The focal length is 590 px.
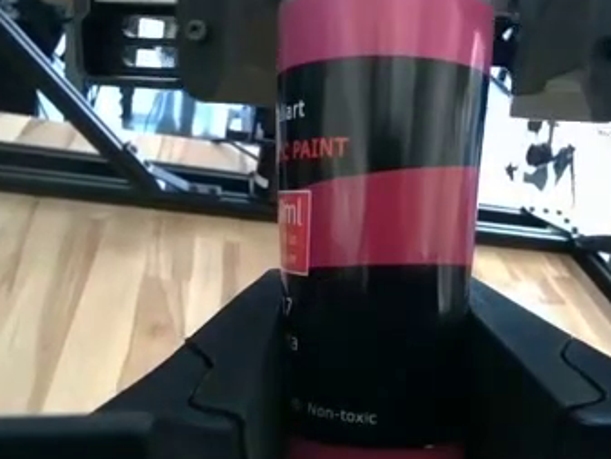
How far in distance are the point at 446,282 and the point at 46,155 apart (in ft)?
2.097

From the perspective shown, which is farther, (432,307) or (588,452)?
(432,307)

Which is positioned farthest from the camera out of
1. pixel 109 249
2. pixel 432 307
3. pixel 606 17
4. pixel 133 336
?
pixel 109 249

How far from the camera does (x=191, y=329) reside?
48.7 cm

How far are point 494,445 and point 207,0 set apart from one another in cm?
9.8

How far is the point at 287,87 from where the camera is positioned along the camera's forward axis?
8.8cm

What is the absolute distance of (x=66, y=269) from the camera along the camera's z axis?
0.518m

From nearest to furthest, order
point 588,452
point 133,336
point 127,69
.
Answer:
point 588,452
point 127,69
point 133,336

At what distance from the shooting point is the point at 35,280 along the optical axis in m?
0.500

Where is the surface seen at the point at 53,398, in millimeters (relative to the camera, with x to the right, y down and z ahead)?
(-169, 113, 404)

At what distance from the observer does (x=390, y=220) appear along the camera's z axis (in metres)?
0.082

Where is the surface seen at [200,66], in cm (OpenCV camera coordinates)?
(-2.3, -3.6, 12.9)

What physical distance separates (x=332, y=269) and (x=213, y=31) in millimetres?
66

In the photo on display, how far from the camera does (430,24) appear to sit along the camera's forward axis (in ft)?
0.260

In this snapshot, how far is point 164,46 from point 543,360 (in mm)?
138

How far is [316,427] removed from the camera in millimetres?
86

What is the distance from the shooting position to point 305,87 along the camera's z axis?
0.084 metres

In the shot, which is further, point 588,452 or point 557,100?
point 557,100

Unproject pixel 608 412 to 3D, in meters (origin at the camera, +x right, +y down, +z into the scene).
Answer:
(0.031, 0.018, 0.060)

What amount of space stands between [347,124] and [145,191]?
0.566m

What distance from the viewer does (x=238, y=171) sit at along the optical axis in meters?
0.711

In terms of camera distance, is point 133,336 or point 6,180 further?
point 6,180
